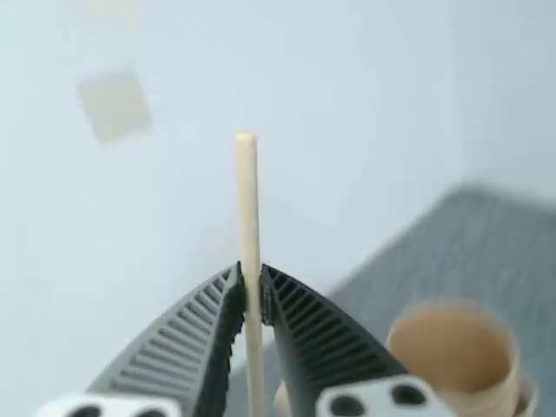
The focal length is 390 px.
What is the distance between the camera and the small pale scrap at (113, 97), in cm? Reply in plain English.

The small pale scrap at (113, 97) has a depth from the camera of 37.1 centimetres.

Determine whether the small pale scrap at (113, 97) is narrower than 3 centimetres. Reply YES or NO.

NO

